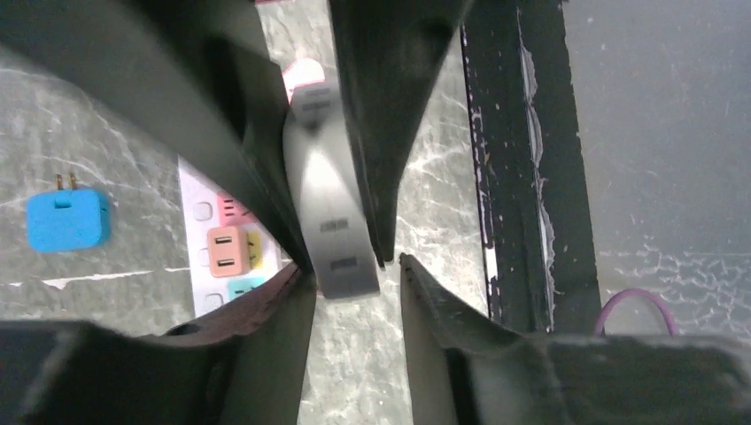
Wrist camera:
**The arm must reach the brown USB adapter, starting from the blue plug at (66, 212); which direction across the image is that, right or left?**
right

**Counting pixel columns from the left edge, does the blue plug come after the middle column?**
no

**Panning which way, right or left, would bring the brown USB adapter through the centre of the view before it exits?**
left

